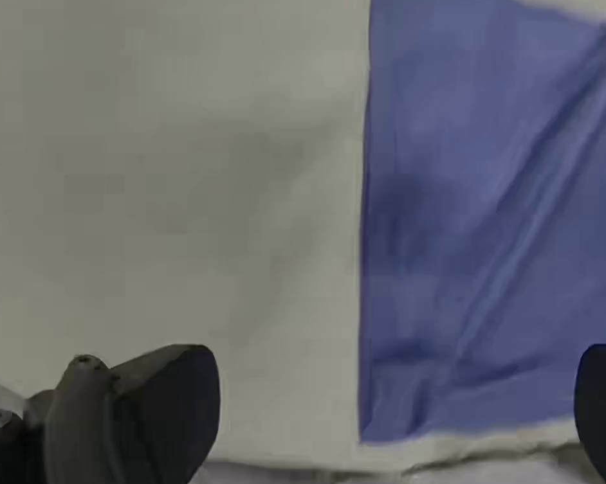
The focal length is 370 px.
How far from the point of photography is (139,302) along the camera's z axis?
0.221 metres

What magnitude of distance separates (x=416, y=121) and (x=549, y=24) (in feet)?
0.686

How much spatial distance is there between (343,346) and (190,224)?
0.392 ft

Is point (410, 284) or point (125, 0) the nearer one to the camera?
point (410, 284)

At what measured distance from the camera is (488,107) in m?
0.240

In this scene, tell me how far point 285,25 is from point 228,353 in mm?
244

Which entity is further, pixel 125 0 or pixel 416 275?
pixel 125 0

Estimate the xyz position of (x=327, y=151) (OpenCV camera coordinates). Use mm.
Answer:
(16, -60, 238)

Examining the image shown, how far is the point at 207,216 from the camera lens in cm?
23.1

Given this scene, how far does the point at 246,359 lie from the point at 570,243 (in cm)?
23.4

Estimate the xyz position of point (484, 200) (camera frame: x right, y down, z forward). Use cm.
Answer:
(12.2, -2.6, 22.5)

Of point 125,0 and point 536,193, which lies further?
point 125,0

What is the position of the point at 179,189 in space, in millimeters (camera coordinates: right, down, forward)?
(-82, -31, 235)

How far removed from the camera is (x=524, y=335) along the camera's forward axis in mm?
211

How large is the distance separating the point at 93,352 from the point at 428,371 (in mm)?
212

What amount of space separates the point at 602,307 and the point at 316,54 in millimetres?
297

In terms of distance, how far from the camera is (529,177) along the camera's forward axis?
0.225 metres

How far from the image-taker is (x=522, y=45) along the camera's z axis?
0.835 ft

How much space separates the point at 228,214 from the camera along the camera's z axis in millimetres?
231

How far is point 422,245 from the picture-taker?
8.78 inches

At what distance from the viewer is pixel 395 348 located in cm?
21.4
